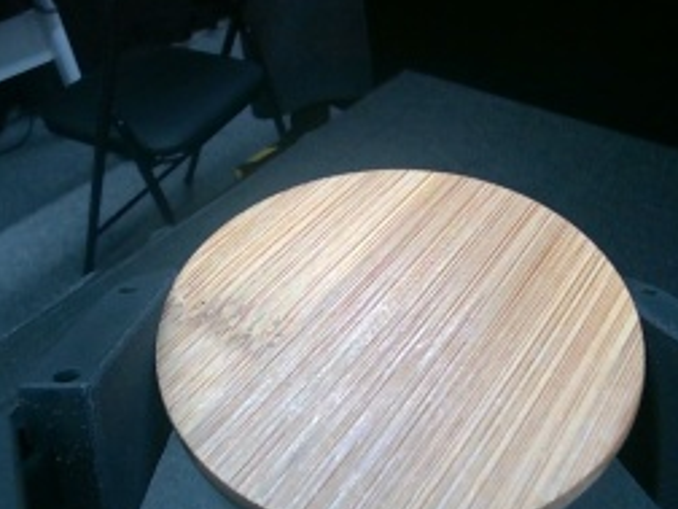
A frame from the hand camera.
**Question:** ok so the surface at (82, 426) and the surface at (240, 103), which one is further away from the camera in this shot
**Answer:** The surface at (240, 103).

**Question:** Kindly provide the distance between the surface at (256, 95) and the surface at (386, 95). Round it. Say it as you would aloud.
**Answer:** Sixty-one centimetres.

**Question:** Estimate how far the surface at (240, 103) lies from the surface at (472, 222) in the physical scene. Round it. Say it as you would aloud.
**Answer:** One hundred nineteen centimetres.

**Question:** Compute the depth of the surface at (472, 222) in camera coordinates. Round it. Say it as you would aloud.
**Answer:** Ten centimetres.

**Question:** What's the depth of the surface at (528, 402) in this frame? Round it. Say it as you would aloud.
**Answer:** Seven centimetres.

**Question:** Which of the surface at (421, 480) and the surface at (256, 95) is the camera farther from?
**Answer:** The surface at (256, 95).

